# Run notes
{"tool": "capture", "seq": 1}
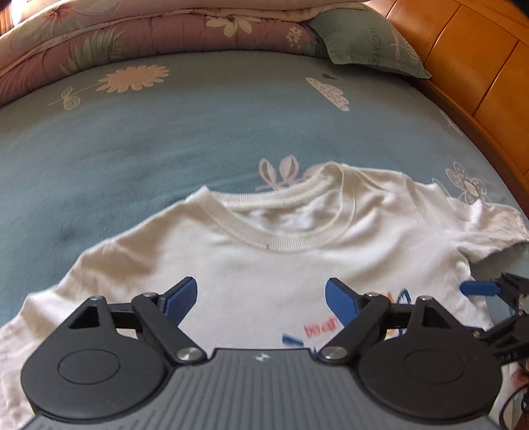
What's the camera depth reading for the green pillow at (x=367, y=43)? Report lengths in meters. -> The camera is 0.502 m from the green pillow at (x=367, y=43).
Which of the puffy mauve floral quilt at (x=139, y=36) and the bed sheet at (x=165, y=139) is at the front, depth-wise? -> The bed sheet, it seems.
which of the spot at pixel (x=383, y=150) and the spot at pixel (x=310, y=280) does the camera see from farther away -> That would be the spot at pixel (x=383, y=150).
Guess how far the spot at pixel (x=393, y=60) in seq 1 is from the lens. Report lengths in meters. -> 0.555 m.
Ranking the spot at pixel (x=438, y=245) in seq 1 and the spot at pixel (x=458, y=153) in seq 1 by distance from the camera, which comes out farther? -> Farther: the spot at pixel (x=458, y=153) in seq 1
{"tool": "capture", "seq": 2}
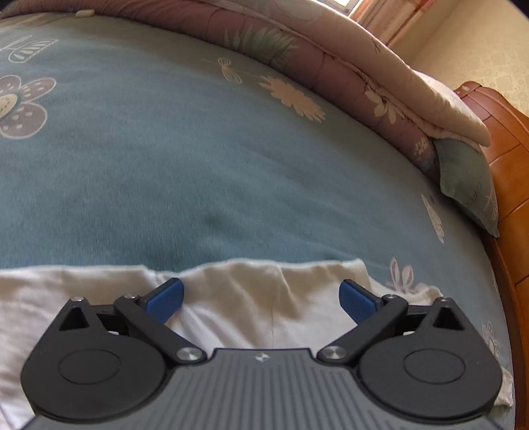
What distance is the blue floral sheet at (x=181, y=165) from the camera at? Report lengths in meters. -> Somewhere near 0.201 m.
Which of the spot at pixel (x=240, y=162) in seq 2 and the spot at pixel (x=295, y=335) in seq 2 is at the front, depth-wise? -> That would be the spot at pixel (x=295, y=335) in seq 2.
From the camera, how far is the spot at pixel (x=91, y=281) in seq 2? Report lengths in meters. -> Roughly 0.113 m.
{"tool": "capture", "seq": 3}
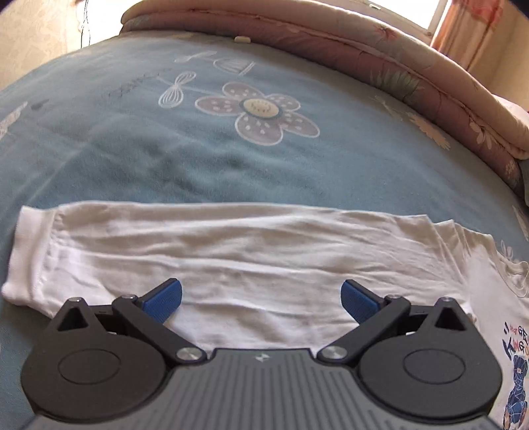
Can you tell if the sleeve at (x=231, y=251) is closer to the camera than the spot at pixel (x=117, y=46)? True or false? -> True
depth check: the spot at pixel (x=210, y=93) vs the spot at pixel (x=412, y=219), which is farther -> The spot at pixel (x=210, y=93), by depth.
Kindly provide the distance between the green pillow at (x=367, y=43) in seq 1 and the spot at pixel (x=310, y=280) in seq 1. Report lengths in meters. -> My estimate is 0.671 m.
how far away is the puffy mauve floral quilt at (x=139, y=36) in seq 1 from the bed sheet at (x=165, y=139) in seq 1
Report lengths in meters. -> Straight line: 0.388 m.
